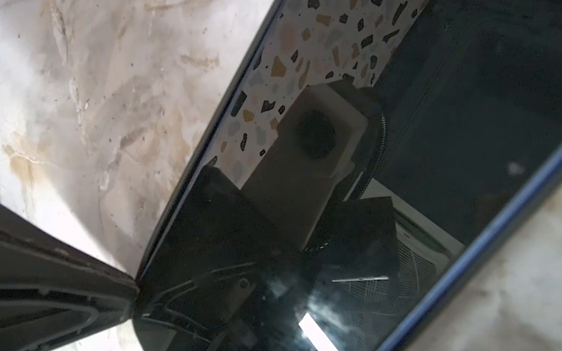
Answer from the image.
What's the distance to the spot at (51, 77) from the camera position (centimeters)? 17.4 cm.
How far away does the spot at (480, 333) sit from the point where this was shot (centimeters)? 8.1 cm.
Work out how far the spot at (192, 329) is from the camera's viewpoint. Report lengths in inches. 4.0 in.
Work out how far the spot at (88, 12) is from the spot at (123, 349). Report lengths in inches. 5.6 in.
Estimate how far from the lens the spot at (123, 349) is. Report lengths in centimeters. 13.8 cm.
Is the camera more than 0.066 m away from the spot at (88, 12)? Yes.
